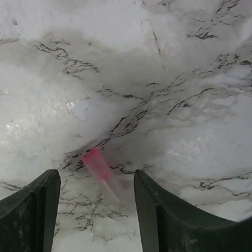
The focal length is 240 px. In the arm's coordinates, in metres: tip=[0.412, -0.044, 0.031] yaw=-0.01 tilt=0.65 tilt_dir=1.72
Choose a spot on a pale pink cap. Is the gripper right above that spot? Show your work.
Pale pink cap: pixel (98, 167)
Spot straight below the gripper: (99, 168)
Offset right in the picture ≈ -0.001 m
Offset up in the picture ≈ 0.001 m
Picture right, in the arm's axes = (cos(yaw), sin(yaw)) = (cos(-0.01), sin(-0.01)) = (1.000, -0.010)
Picture up, in the arm's axes = (-sin(yaw), cos(yaw)) = (0.010, 1.000)
Move = offset right * picture right + offset up * picture up = -0.001 * (1.000, -0.010) + 0.001 * (0.010, 1.000) = (-0.001, 0.001) m
Target = tip + move = (0.412, -0.044) + (-0.001, 0.001) = (0.411, -0.043) m
Length of the move = sqrt((-0.001)^2 + 0.001^2) = 0.001 m
Lined up (within 0.02 m)? 0.001 < 0.02, so yes
